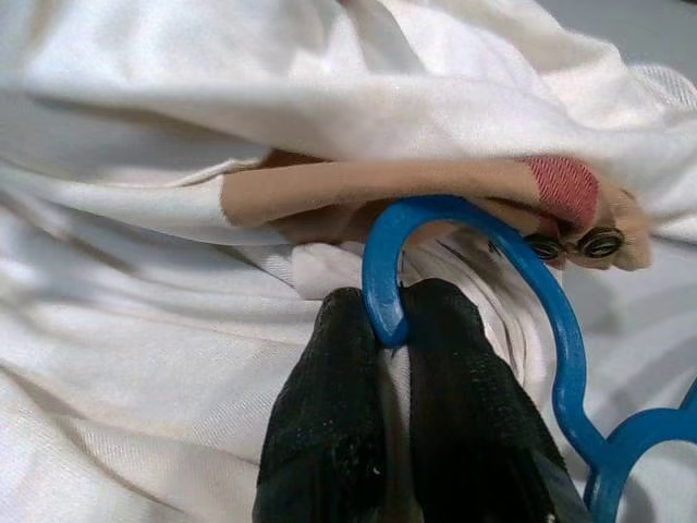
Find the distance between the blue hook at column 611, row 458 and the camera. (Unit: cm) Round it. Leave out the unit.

9

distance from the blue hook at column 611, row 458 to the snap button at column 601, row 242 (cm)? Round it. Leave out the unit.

5

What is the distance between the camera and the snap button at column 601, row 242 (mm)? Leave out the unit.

105

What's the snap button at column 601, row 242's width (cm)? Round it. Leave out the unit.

1

